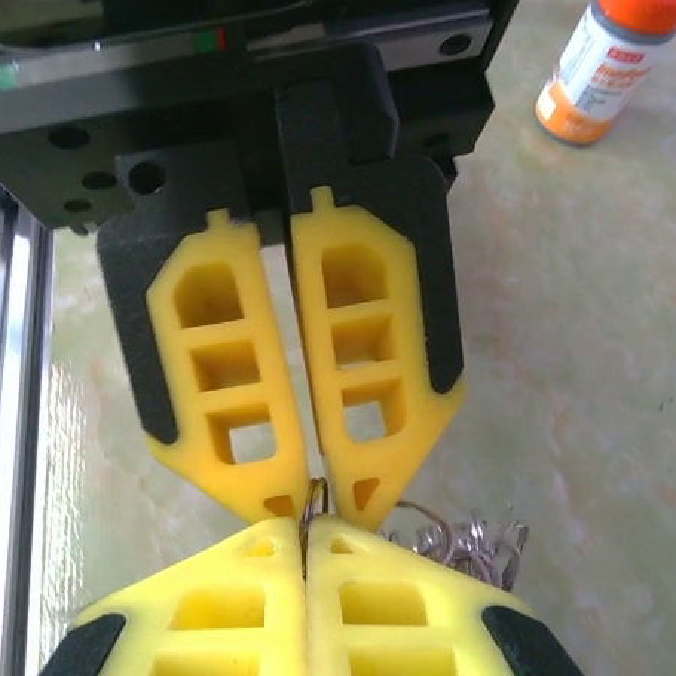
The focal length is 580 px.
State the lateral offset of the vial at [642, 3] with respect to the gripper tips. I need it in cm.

19.0cm to the right

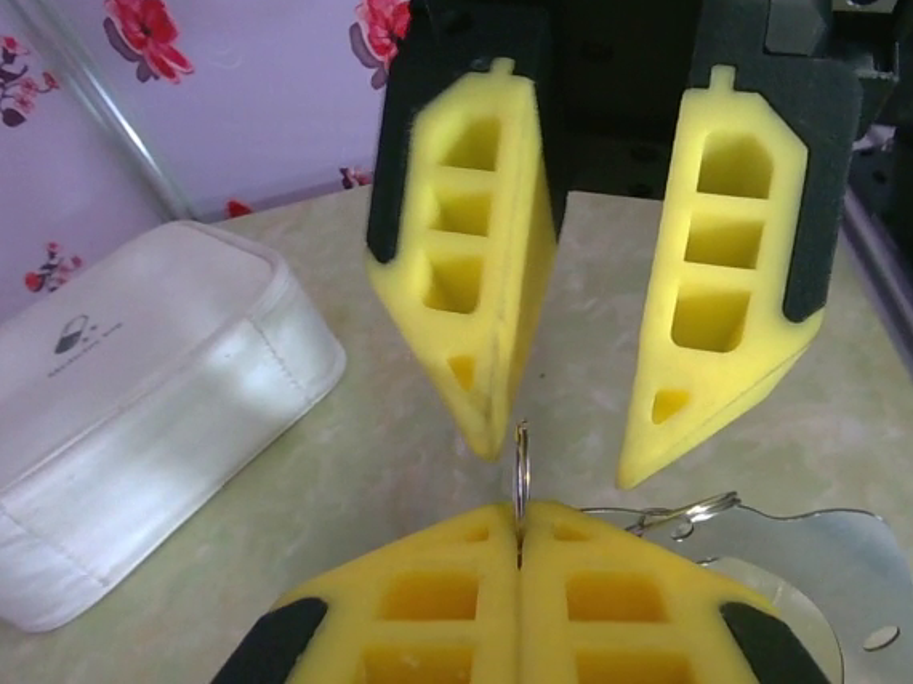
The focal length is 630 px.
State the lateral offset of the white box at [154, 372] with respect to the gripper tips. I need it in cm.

21.7cm to the left

